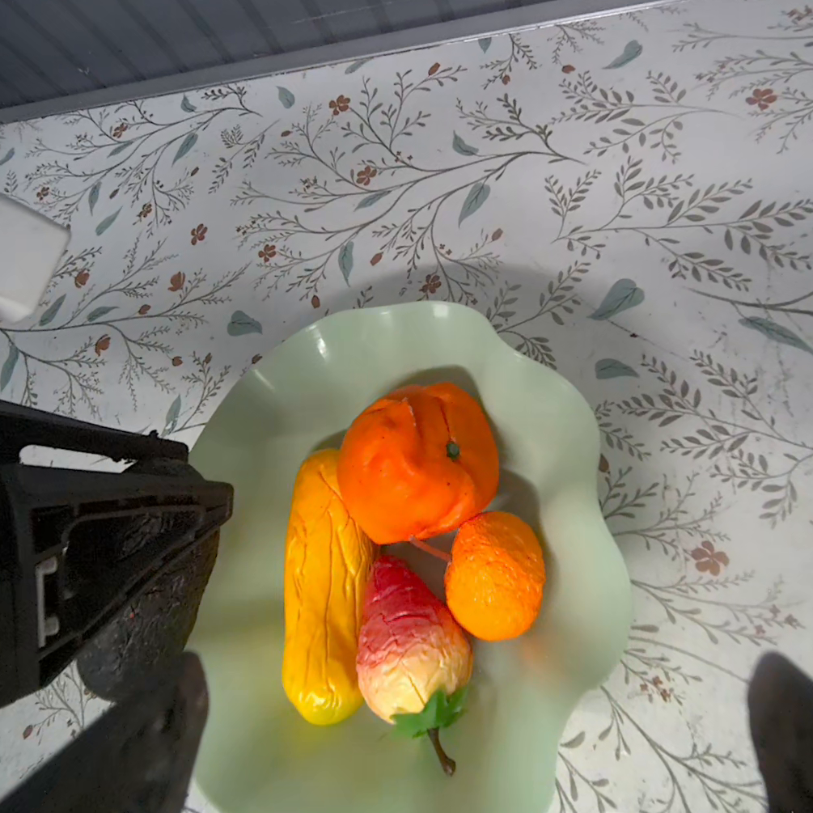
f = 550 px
forward gap from the jaw tips along the tool axis to the small orange at (493, 582) (cm): 10.6
the fruit bowl at (342, 795) offset from fingertips (cm; use signs: + is right and up and forward): -5.9, -17.8, +7.6
the yellow fruit at (332, 552) side relative to gripper (left/right): left
the yellow fruit at (332, 552) depth (from camera) (cm): 26.3
